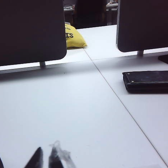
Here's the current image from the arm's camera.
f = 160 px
Measured from the fingertips, the flat black case located at (150, 81) is 40.4 centimeters away.
